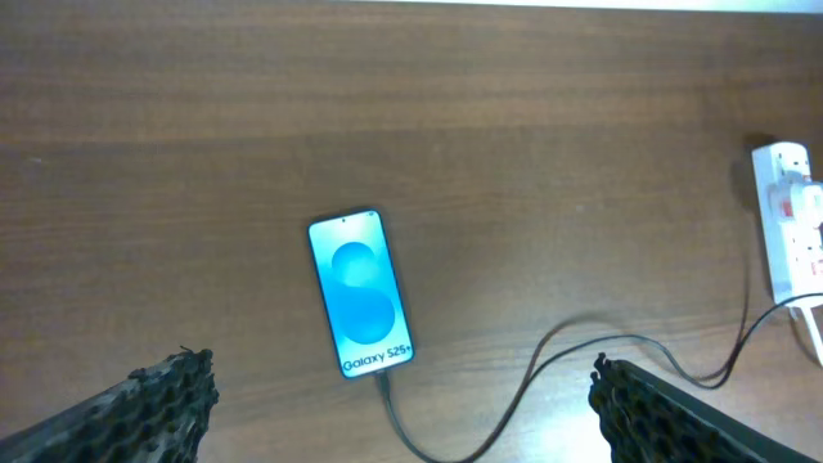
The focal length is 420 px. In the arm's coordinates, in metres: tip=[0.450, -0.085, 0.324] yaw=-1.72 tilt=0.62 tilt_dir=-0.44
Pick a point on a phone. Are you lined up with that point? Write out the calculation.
Phone: at (347, 237)
Going straight down, the gripper lands at: (343, 310)
Offset right in the picture: about 0.002 m
Offset up in the picture: about 0.072 m
Picture right, in the arm's axes = (cos(yaw), sin(yaw)) = (cos(-1.72), sin(-1.72)) = (-0.149, -0.989)
Picture up, in the arm's axes = (-sin(yaw), cos(yaw)) = (0.989, -0.149)
Move = offset right * picture right + offset up * picture up = 0.002 * (-0.149, -0.989) + 0.072 * (0.989, -0.149) = (0.071, -0.013) m
Target = tip + move = (0.450, -0.085) + (0.071, -0.013) = (0.521, -0.098) m
Distance to move = sqrt(0.071^2 + (-0.013)^2) = 0.072 m
Lined up (within 0.02 m)? 0.072 >= 0.02, so no
